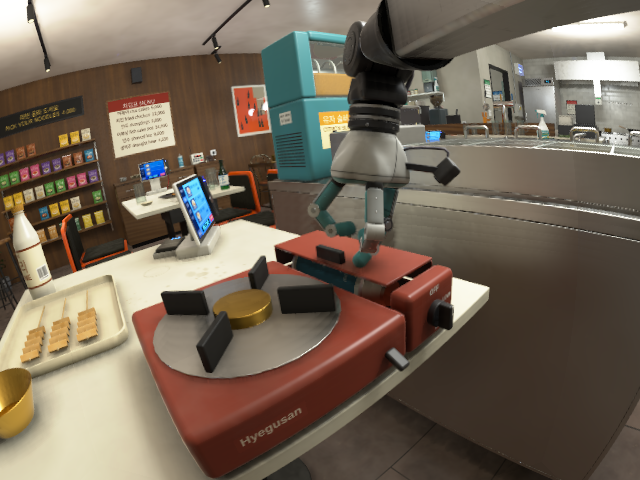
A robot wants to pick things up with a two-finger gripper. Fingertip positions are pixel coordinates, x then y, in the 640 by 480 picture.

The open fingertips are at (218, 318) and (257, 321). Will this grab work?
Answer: No

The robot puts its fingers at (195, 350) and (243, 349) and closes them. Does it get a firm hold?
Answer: Yes

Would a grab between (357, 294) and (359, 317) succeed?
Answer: No

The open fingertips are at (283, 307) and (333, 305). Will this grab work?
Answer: No

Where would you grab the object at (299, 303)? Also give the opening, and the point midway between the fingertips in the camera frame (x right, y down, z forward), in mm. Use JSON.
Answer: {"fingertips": [[272, 309], [345, 303]], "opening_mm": 80, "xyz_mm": [-12, 72, 347]}

